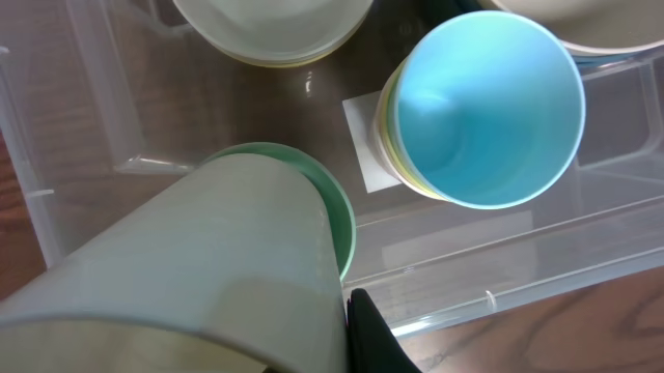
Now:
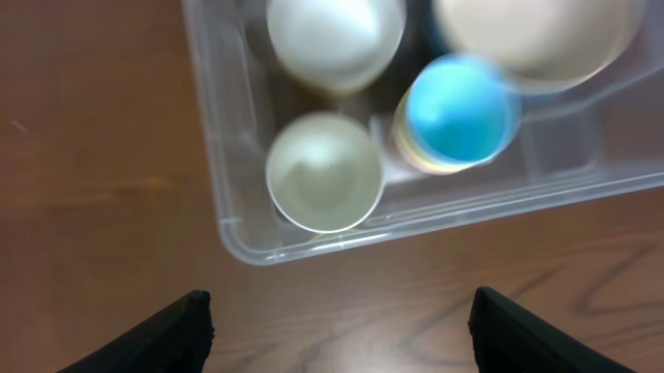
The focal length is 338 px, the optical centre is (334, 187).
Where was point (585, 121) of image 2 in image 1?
[639, 92]
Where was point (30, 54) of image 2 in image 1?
out of view
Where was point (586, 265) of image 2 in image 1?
[631, 281]
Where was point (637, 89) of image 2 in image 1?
out of view
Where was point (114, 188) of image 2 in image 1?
[4, 228]
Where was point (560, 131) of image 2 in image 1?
[604, 108]
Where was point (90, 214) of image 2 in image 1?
out of view
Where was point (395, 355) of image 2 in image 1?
out of view
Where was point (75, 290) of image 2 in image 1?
out of view
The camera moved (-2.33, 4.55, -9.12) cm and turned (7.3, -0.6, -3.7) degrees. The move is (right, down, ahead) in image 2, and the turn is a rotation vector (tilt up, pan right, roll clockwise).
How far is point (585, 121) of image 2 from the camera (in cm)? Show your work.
Match in image 1: (639, 92)
Lens distortion: small
With the camera's turn undone = (639, 92) rotated by (-7.3, 0.6, 3.7) degrees = (642, 156)
Shift in x = 642 - 585 = 57 px
Pixels from centre = 642 - 334 = 308 px
Depth = (focal length * move right - pixels from centre * move ahead) / shift = (338 * (-2.33) - 308 * (-9.12)) / 57 = (-787.54 - (-2808.96)) / 57 = 2021.42 / 57 = 35.5 cm
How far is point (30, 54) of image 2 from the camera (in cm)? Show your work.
Match in image 1: out of view, so can't triangulate
Depth by eye ~ 34.3 cm
